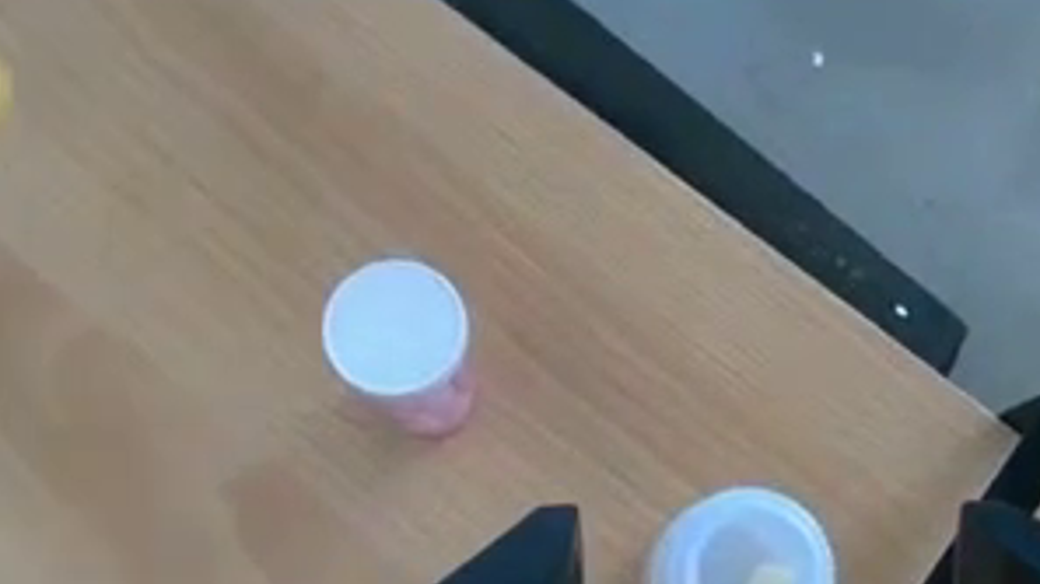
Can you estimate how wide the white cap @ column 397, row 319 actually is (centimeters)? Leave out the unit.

2.6

